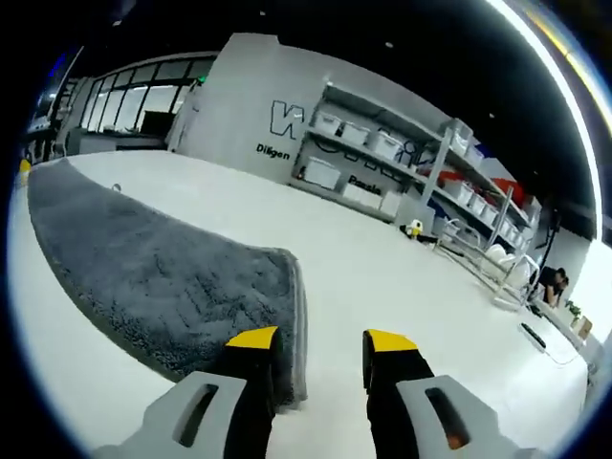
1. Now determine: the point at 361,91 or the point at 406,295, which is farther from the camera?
the point at 361,91
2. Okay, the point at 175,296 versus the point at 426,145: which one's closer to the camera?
the point at 175,296
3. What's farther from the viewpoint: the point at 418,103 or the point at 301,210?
the point at 418,103
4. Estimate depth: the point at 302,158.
8.1 feet
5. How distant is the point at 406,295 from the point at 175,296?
0.9 feet
